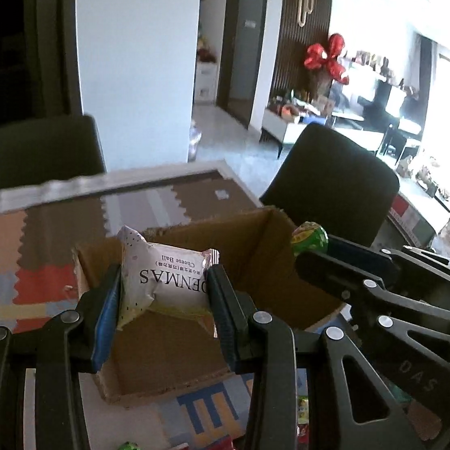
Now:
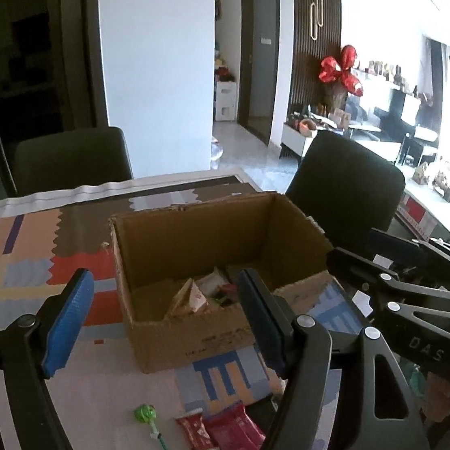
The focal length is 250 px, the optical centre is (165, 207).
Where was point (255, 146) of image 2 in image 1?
[235, 130]
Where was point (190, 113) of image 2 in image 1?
[168, 96]
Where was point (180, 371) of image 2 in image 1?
[162, 404]
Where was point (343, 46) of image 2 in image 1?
[331, 34]
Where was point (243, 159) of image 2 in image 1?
[222, 142]
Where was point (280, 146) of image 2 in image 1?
[260, 130]
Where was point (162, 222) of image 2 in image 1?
hidden
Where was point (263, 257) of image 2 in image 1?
[252, 273]
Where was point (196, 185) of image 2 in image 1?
[175, 181]
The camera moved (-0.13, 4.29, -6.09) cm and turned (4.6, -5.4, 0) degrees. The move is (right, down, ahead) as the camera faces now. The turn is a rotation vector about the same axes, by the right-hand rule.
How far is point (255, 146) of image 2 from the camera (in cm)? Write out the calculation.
Same point in image 1: (235, 130)
Lens distortion: too large to triangulate
Estimated depth ≈ 274.8 cm
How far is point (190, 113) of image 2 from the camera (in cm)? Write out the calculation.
Same point in image 1: (168, 96)
Lens distortion: too large to triangulate
Estimated depth ≈ 134.9 cm
